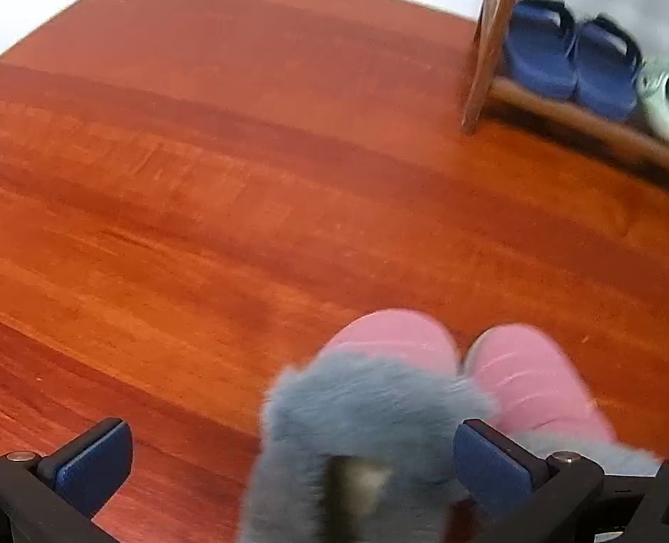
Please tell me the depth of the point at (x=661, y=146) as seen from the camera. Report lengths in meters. 0.44 meters
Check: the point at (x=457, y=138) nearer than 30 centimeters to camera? no
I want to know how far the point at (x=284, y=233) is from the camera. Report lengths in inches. 15 inches
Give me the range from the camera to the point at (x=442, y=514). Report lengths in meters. 0.19 meters
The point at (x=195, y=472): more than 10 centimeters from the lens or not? yes
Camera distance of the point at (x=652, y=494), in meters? 0.08 meters
